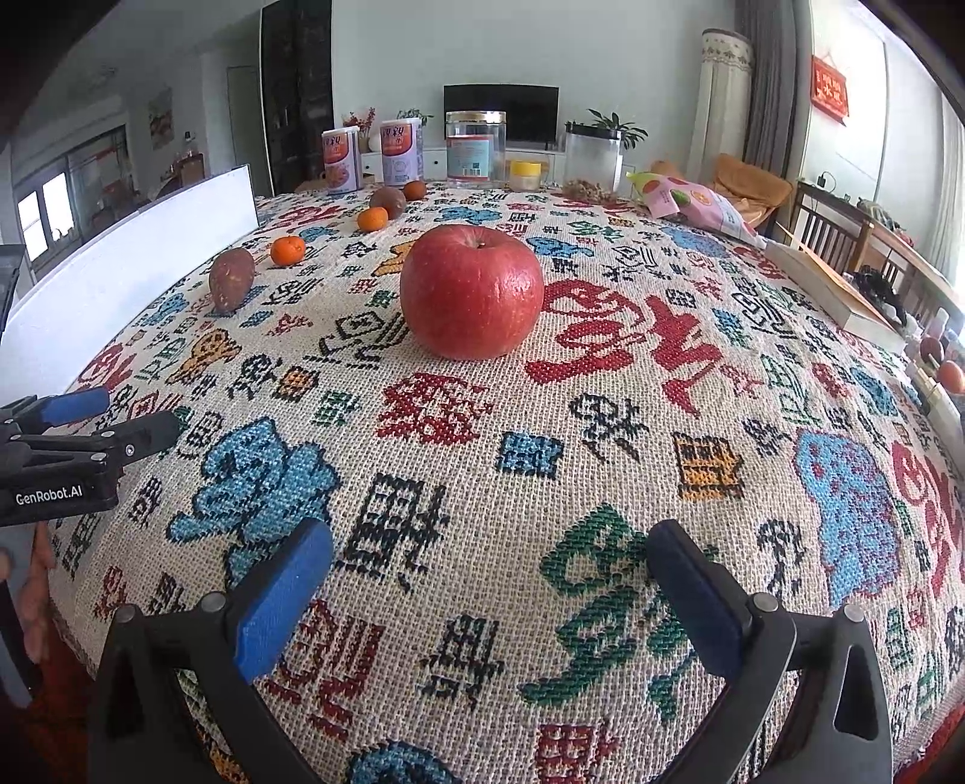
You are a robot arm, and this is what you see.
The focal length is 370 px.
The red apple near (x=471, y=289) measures 6.2 centimeters across.
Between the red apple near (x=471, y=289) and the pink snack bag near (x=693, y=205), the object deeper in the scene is the pink snack bag.
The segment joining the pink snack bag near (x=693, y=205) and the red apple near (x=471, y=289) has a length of 42.9 centimeters.
